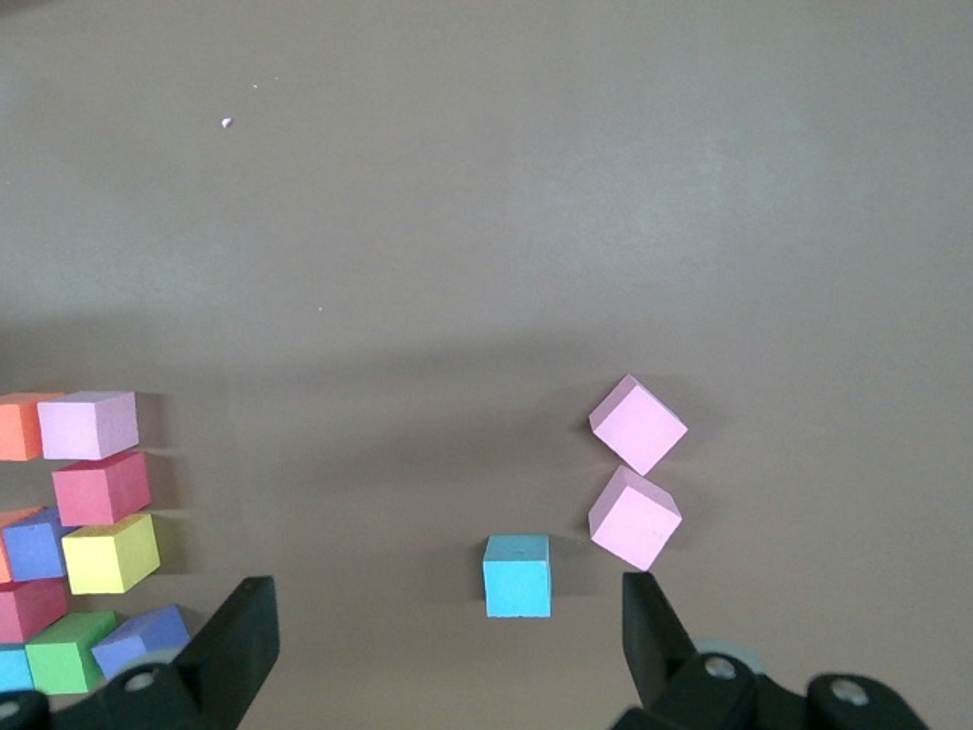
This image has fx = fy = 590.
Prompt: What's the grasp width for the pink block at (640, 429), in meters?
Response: 0.070 m

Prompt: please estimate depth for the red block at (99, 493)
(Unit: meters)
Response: 0.591 m

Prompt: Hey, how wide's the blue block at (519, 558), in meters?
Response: 0.064 m

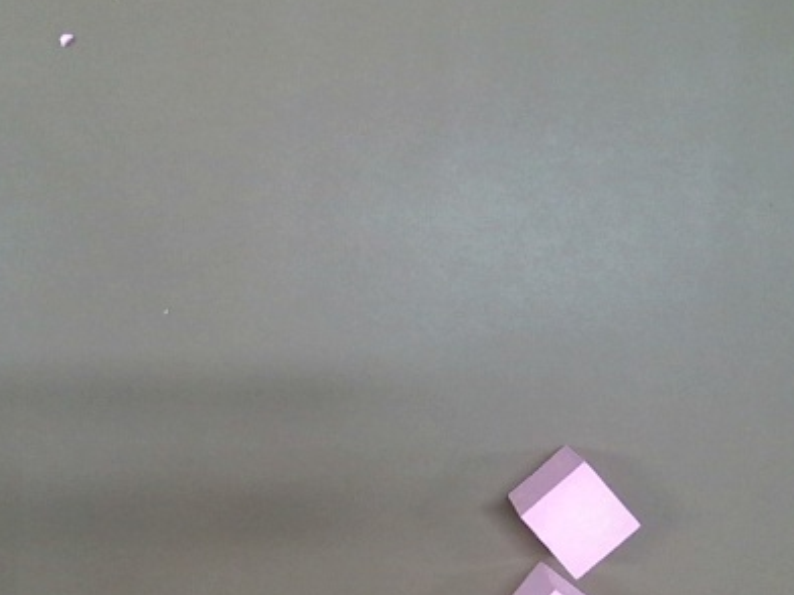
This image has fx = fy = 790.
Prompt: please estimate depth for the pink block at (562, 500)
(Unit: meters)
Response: 0.538 m

